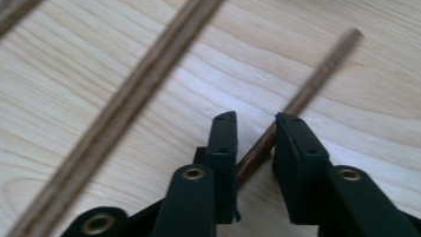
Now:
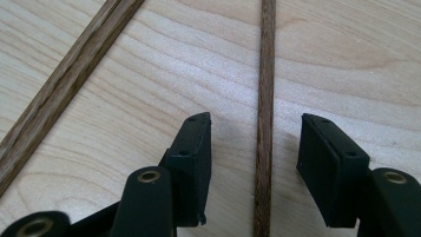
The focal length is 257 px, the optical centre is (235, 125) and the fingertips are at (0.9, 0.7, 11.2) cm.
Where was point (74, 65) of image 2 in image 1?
[130, 98]
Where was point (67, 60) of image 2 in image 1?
[122, 92]
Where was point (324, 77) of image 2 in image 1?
[384, 125]
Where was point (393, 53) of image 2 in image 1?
out of view
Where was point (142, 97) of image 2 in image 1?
[198, 136]
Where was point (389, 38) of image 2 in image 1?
out of view
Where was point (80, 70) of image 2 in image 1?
[136, 103]
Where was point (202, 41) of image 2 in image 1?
[260, 80]
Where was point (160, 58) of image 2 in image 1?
[218, 95]
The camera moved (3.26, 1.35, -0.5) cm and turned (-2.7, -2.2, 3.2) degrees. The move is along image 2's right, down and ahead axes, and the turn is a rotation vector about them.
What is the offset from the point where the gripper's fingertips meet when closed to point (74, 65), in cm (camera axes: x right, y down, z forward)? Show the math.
In image 1: (130, 98)
Lens distortion: small
With the camera's turn undone = (130, 98) rotated by (2.7, 2.2, -3.2) degrees = (139, 92)
Shift in x = 139 − 74 = 65 px
Pixels from centre = 139 − 235 = -96 px
Depth = (focal length × move right − pixels from centre × move ahead) / shift = (257 × 3.26 − (-96) × (-0.5)) / 65 = (837.82 − 48) / 65 = 789.82 / 65 = 12.2 cm
Right of the camera = (x − centre x) × depth / focal length = (74 − 235) × 12.2 / 257 = -7.6 cm
Down from the camera = (y − centre y) × depth / focal length = (65 − 125) × 12.2 / 257 = -2.8 cm
Offset = (right, down, depth) − fingertips = (-7.6, -2.8, 12.2) − (0.9, 0.7, 11.2) = (-8.5, -3.5, 1.0) cm
Is that point where the fingertips would close? no
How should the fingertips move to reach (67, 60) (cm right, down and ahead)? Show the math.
In image 1: (122, 92)
Lens distortion: small
With the camera's turn undone = (122, 92) rotated by (2.7, 2.2, -3.2) degrees = (131, 86)
Shift in x = 131 − 67 = 64 px
Pixels from centre = 131 − 235 = -104 px
Depth = (focal length × move right − pixels from centre × move ahead) / shift = (257 × 3.26 − (-104) × (-0.5)) / 64 = (837.82 − 52) / 64 = 785.82 / 64 = 12.3 cm
Right of the camera = (x − centre x) × depth / focal length = (67 − 235) × 12.3 / 257 = -8.0 cm
Down from the camera = (y − centre y) × depth / focal length = (60 − 125) × 12.3 / 257 = -3.1 cm
Offset = (right, down, depth) − fingertips = (-8.0, -3.1, 12.3) − (0.9, 0.7, 11.2) = (-8.9, -3.8, 1.1) cm
Is that point where the fingertips would close? no
